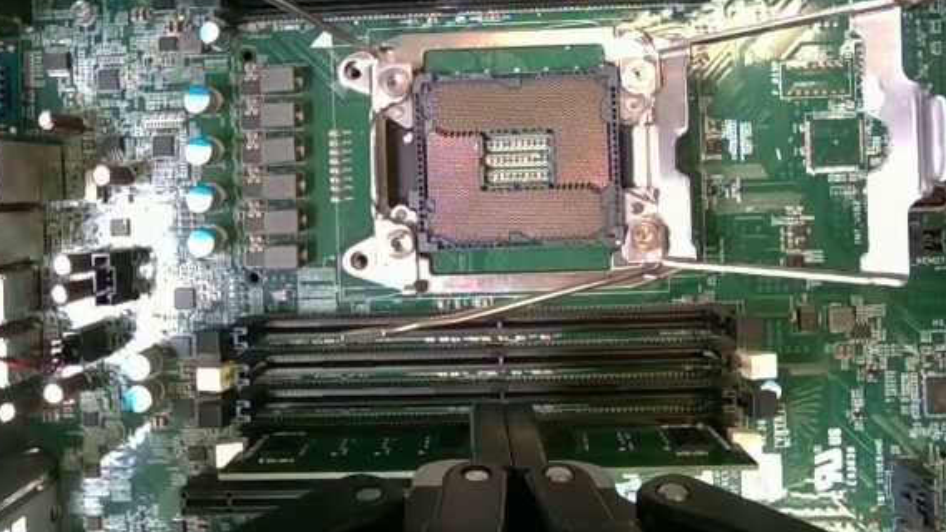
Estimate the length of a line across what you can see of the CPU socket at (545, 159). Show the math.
True size ≈ 8.5 cm
Edge pixels: (373, 165), (675, 155)
Apparent size = √((675 - 373)² + (165 - 155)²) = 302 px
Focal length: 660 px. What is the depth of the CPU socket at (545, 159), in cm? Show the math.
Distance = focal length · true size / apparent size = 660 · 8.5 / 302 = 18.6 cm
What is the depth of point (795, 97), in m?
0.189
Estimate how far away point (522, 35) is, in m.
0.192
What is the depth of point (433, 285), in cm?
19.2
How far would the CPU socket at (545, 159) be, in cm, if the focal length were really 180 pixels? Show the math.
Distance = focal length · true size / apparent size = 180 · 8.5 / 302 = 5.1 cm
